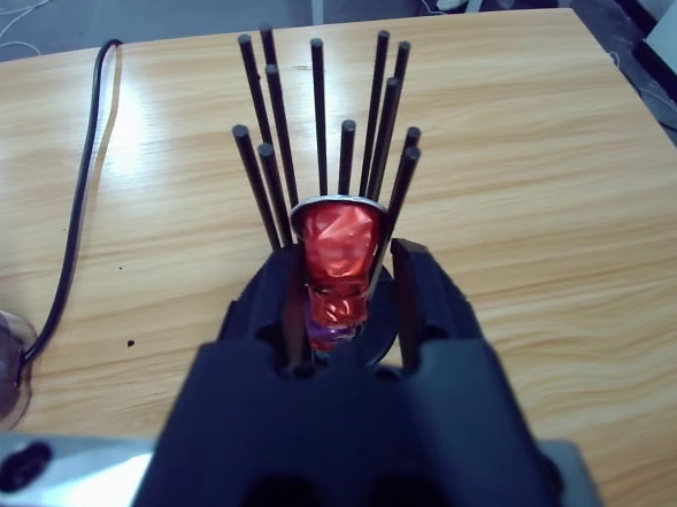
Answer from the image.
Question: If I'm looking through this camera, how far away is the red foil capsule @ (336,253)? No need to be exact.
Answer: 0.10 m

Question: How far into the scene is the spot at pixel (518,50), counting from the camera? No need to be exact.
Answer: 0.42 m

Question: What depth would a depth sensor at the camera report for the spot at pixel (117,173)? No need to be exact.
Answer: 0.32 m

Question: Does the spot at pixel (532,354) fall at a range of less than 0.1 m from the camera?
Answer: no

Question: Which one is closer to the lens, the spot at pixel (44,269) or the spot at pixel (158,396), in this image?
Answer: the spot at pixel (158,396)

